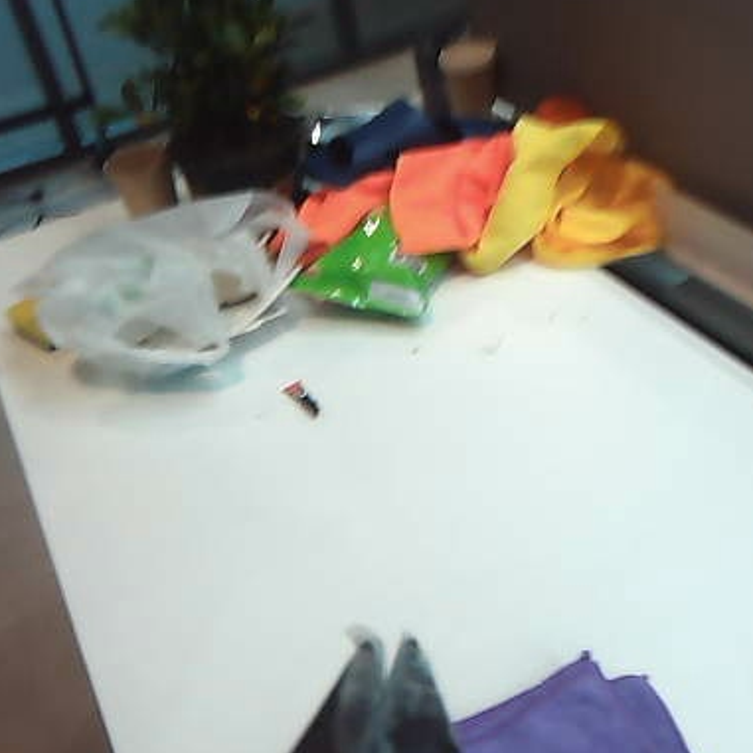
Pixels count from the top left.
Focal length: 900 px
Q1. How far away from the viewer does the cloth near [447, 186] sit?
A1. 94.7 centimeters or so.

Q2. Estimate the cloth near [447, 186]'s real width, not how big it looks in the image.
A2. Around 11.6 centimeters, I'd say.

